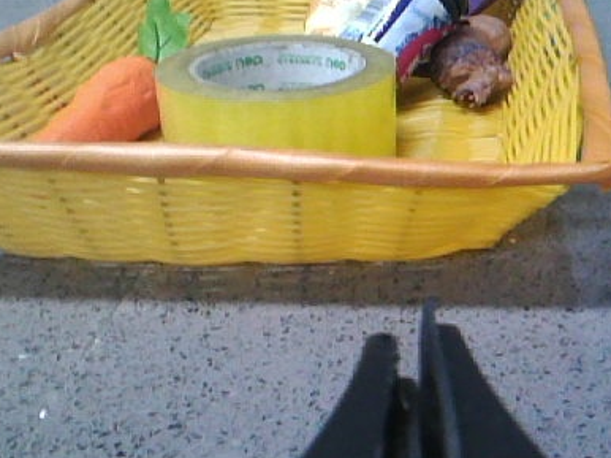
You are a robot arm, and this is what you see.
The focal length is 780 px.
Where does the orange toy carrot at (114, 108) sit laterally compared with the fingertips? Best guess: 142 mm left.
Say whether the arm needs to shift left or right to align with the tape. Looks like left.
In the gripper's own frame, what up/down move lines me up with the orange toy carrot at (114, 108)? Move 29 mm down.
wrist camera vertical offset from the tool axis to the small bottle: Looks like 9 mm up.
